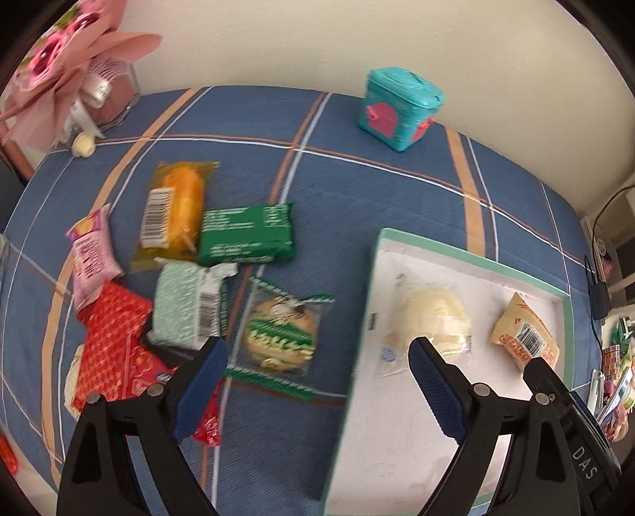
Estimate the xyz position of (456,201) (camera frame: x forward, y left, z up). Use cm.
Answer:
(23.5, -15.9, 8.1)

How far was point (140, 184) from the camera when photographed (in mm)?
212

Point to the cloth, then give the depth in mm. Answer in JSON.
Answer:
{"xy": [357, 190], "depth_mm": 226}

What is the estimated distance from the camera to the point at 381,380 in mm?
168

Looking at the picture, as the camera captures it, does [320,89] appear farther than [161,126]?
Yes

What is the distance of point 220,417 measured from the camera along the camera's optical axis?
0.150 m

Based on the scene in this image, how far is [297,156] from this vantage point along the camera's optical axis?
0.236 meters

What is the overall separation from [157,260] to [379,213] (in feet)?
0.647

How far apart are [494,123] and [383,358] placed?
43.6cm

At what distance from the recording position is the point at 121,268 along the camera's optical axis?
0.179 m

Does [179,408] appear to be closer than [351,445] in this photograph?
Yes

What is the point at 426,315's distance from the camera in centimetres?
14.2

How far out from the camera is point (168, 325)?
146 millimetres

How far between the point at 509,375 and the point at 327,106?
393 millimetres

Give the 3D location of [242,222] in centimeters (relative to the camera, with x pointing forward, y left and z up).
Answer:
(17.9, 5.7, 3.9)

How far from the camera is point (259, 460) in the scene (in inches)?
5.52

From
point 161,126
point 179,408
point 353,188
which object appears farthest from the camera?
point 161,126

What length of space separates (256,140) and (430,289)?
234mm

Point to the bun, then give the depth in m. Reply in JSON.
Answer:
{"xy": [430, 317], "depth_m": 0.142}
